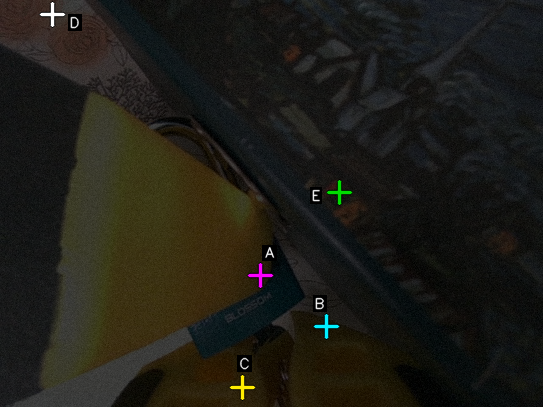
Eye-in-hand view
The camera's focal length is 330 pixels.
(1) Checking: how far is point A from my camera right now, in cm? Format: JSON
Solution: {"answer_cm": 6.2}
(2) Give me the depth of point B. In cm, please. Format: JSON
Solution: {"answer_cm": 8.1}
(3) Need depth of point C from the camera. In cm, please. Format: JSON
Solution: {"answer_cm": 5.8}
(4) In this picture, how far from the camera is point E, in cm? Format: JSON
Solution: {"answer_cm": 3.9}
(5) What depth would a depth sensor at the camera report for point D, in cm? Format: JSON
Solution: {"answer_cm": 15.6}
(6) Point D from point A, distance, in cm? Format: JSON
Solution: {"answer_cm": 17.4}
